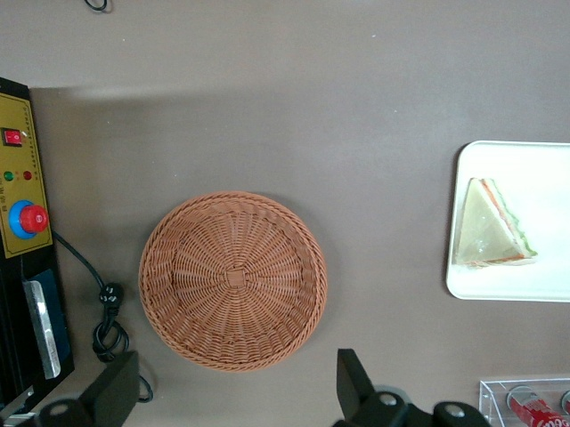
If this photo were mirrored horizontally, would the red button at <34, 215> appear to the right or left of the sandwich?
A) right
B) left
A
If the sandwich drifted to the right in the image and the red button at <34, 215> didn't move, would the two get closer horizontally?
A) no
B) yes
A
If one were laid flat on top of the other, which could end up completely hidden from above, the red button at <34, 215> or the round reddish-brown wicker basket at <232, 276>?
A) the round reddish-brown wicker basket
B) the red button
B
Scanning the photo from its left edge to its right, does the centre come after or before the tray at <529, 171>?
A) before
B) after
A
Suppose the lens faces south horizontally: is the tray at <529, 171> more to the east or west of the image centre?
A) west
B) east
A
